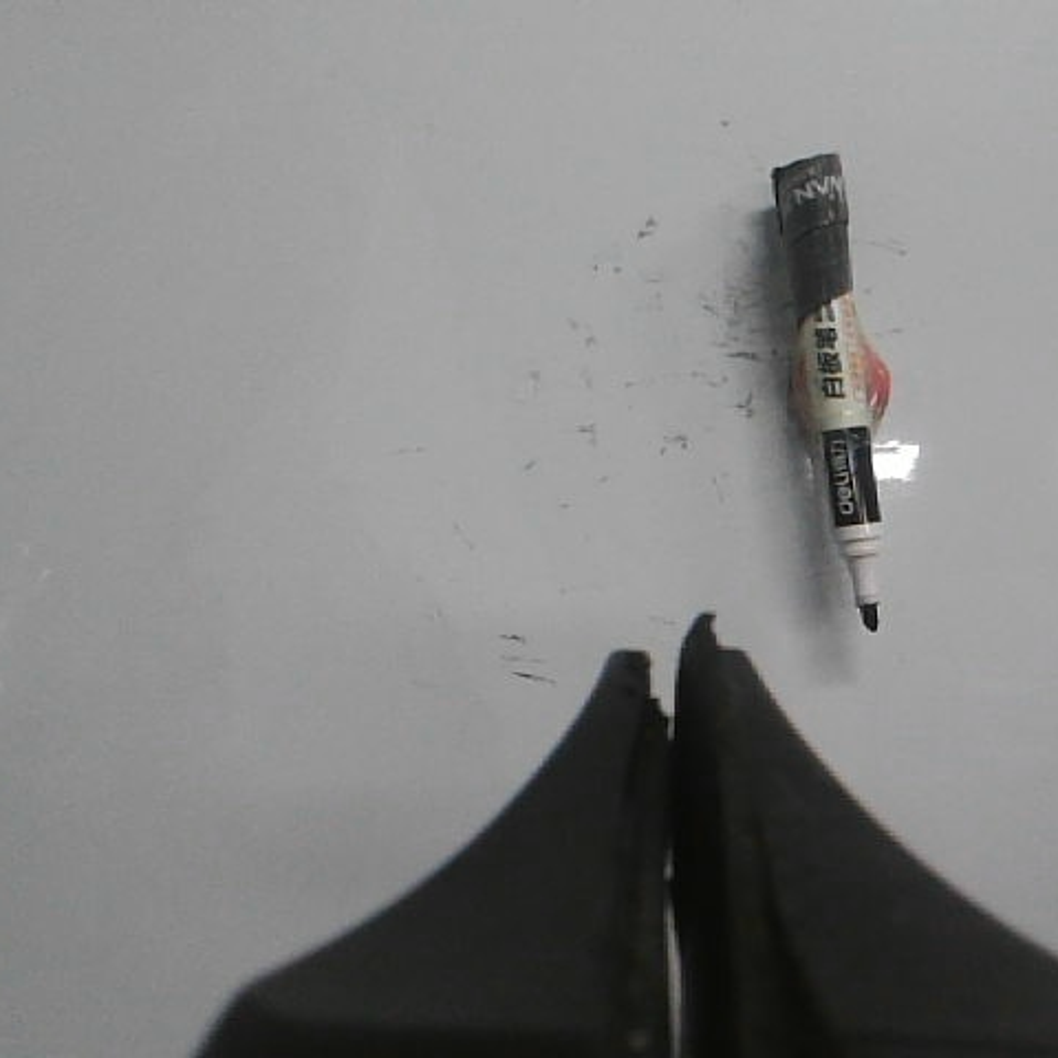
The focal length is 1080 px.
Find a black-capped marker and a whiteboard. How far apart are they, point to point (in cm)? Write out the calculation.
Black-capped marker: pixel (836, 375), depth ≈ 30.8 cm
Whiteboard: pixel (265, 331), depth ≈ 34.7 cm
Difference in the image plane ≈ 17.8 cm
Depth difference = 34.7 - 30.8 = 3.9 cm
Distance = √(difference in the image plane² + depth difference²) = √(17.8² + 3.9²) = 18.2 cm
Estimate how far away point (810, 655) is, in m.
0.335
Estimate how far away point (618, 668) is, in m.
0.120
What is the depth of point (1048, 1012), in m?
0.058
